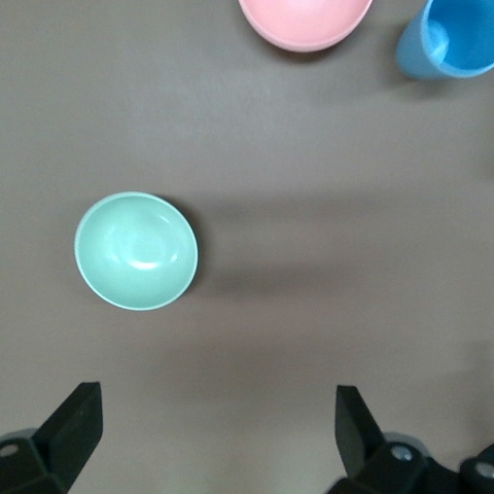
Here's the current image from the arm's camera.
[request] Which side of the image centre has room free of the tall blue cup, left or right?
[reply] left
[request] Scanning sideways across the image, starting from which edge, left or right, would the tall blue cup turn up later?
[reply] left
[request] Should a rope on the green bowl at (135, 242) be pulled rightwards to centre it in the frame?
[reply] yes
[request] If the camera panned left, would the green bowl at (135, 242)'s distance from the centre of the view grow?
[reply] no
